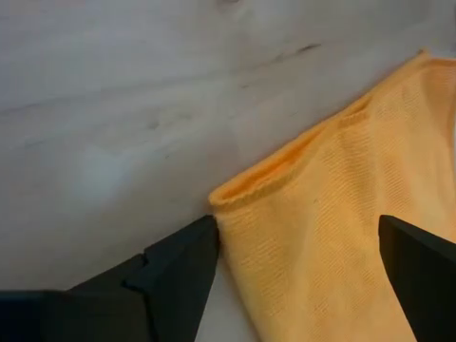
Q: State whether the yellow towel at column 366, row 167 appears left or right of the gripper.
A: right
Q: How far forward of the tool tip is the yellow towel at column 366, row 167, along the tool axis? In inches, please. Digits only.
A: 1.5
